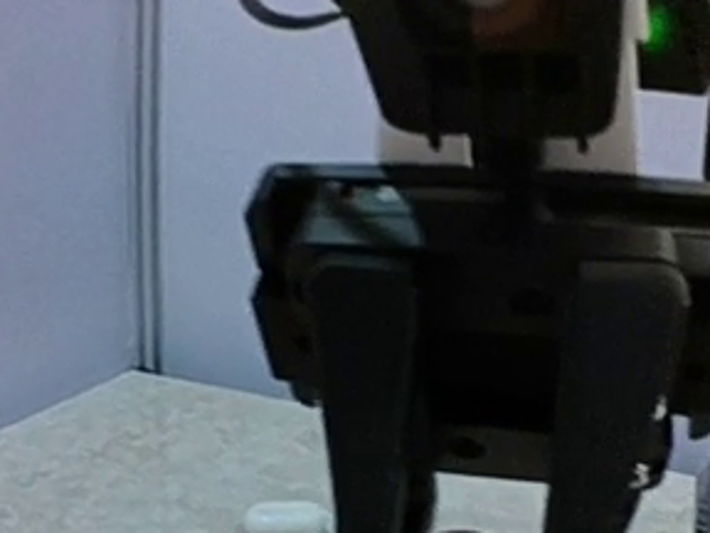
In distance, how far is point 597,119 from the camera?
0.119 m

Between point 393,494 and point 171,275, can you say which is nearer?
point 393,494

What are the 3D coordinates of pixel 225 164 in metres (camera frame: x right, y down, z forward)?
(-0.162, -0.130, 1.046)

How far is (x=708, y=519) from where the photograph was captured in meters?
0.721

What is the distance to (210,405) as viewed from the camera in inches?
37.32

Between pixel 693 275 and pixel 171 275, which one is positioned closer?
pixel 693 275

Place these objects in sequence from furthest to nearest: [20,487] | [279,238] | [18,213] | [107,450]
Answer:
[18,213], [107,450], [20,487], [279,238]

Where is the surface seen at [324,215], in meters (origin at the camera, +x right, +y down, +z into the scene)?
(-0.006, -0.009, 0.153)

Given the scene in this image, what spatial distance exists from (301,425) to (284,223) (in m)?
0.756

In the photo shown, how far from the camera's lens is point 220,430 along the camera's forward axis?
34.50 inches

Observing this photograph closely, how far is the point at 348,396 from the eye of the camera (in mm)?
132

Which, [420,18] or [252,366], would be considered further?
[252,366]

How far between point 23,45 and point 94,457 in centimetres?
45.1

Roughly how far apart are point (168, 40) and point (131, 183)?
0.635 feet

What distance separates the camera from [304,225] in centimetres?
15.2

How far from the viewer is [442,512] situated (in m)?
0.716

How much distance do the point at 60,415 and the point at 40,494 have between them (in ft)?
0.655

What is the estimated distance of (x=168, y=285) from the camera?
1.111 metres

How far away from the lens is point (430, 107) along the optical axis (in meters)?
0.122

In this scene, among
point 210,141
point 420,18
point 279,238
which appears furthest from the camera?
point 210,141

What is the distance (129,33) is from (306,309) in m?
0.978

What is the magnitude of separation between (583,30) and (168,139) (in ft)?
3.330

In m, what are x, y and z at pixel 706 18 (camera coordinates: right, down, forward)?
(0.108, -0.078, 0.238)
